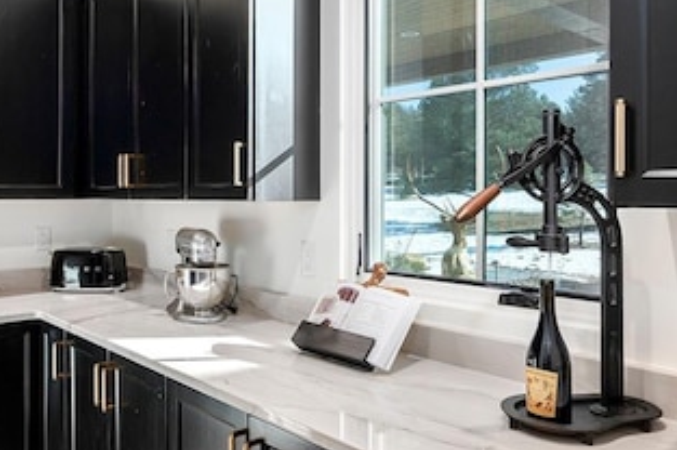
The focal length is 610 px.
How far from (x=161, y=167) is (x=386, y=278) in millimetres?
1010

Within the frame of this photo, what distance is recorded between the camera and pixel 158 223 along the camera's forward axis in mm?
3084

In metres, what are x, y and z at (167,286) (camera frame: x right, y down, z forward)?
(-0.82, 0.29, 2.82)

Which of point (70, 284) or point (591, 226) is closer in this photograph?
point (591, 226)

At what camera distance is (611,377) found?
1399 millimetres

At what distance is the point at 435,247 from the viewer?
2.00 meters

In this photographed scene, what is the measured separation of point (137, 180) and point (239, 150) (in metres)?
0.71

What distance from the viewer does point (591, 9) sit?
5.31ft

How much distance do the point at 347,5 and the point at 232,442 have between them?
4.78 ft

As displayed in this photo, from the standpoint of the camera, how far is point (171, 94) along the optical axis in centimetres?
231

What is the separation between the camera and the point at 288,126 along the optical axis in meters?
2.08

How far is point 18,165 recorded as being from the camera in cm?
268

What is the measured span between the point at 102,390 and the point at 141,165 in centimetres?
94

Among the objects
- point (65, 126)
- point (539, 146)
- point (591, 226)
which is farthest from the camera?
point (65, 126)

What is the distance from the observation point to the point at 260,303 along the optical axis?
8.05 feet

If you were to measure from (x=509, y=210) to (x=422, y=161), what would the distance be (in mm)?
346

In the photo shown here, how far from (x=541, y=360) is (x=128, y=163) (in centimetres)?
190

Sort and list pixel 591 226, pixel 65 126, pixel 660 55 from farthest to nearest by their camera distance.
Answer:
pixel 65 126 → pixel 591 226 → pixel 660 55

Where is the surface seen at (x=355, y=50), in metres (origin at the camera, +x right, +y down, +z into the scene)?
(0.05, -0.61, 2.11)

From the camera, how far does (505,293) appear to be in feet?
5.85

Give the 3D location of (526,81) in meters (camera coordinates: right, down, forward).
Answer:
(0.51, -0.40, 1.74)

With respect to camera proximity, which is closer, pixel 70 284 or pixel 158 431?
pixel 158 431

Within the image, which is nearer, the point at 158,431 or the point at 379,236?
the point at 158,431
